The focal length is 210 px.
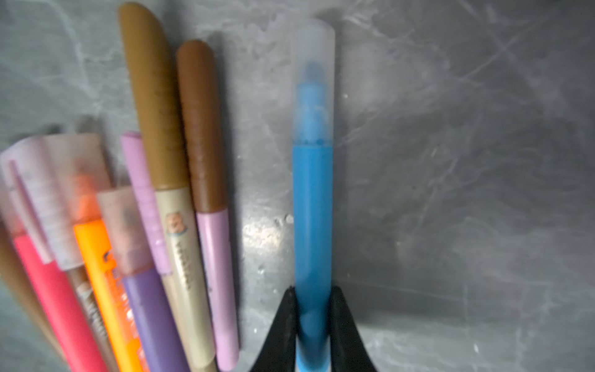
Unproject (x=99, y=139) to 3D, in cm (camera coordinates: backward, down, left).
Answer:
(-9.6, -1.7, 9.8)

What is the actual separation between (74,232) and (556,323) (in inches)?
8.35

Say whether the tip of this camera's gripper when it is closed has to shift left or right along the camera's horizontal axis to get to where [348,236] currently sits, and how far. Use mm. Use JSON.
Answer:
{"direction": "right", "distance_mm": 18}

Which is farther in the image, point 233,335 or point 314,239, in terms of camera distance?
point 233,335

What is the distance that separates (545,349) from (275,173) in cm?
13.9

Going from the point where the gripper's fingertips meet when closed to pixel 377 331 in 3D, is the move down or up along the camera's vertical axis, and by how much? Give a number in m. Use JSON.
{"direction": "down", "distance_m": 0.018}

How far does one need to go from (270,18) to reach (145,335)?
143 mm

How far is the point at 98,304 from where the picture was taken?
10.0cm

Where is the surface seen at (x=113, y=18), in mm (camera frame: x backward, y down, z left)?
(-84, -61, 80)

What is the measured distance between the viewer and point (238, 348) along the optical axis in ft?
0.343

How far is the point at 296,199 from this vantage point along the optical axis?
0.077 m

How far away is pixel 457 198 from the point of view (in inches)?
3.27

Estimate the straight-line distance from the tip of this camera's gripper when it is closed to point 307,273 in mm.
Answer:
22

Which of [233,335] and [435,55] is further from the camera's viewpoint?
[233,335]

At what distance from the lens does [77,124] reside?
0.096m

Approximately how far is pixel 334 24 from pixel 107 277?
0.142 meters

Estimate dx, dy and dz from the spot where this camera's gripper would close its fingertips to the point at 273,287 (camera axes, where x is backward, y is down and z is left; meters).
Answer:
(-0.006, -0.002, 0.017)

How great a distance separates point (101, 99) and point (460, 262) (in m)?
0.169

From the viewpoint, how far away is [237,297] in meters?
0.104

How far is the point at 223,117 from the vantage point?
87 mm

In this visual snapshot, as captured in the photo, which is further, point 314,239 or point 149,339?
point 149,339

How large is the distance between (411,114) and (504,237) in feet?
0.199

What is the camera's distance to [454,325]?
9.4cm

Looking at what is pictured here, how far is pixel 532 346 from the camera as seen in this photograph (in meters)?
0.092

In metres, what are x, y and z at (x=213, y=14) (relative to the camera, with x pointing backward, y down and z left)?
(-0.079, -0.059, 0.038)
